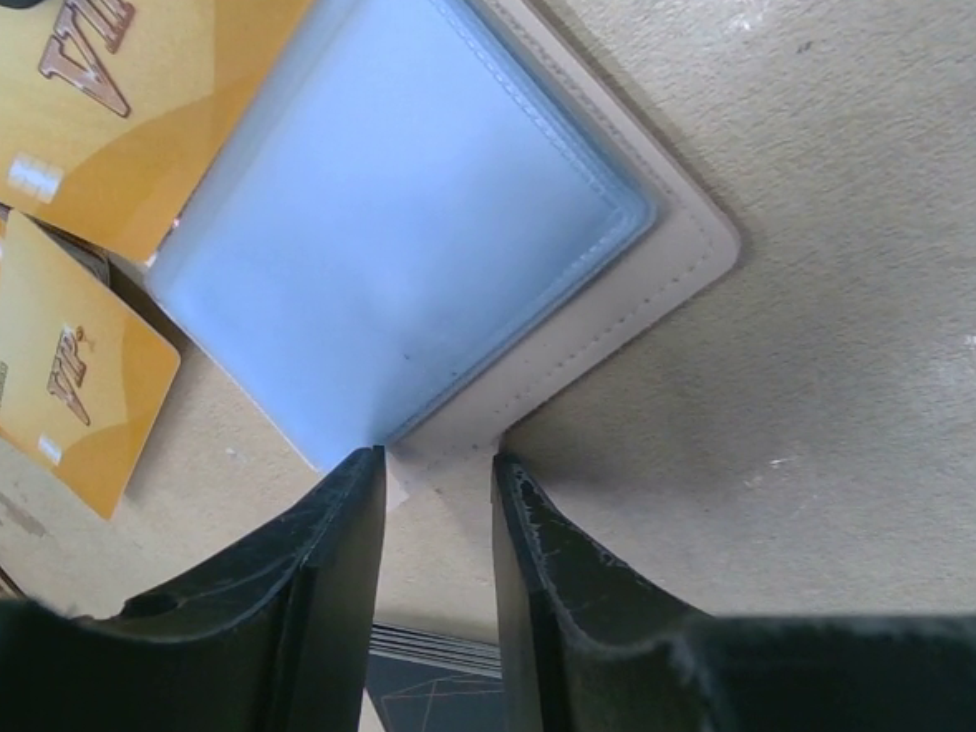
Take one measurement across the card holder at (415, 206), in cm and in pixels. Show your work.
Actual size ≈ 6.3 cm
Edges: (262, 93), (503, 351)
Size in pixels = sqrt((503 - 262)^2 + (351 - 93)^2) = 353 px
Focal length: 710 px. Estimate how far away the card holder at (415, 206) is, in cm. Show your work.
Distance from the camera = focal length * actual size / size in pixels = 710 * 6.3 / 353 = 12.7 cm
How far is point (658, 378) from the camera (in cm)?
12.7
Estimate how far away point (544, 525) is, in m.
0.10
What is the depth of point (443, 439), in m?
0.15
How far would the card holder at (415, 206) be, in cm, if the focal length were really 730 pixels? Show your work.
Distance from the camera = focal length * actual size / size in pixels = 730 * 6.3 / 353 = 13.0 cm
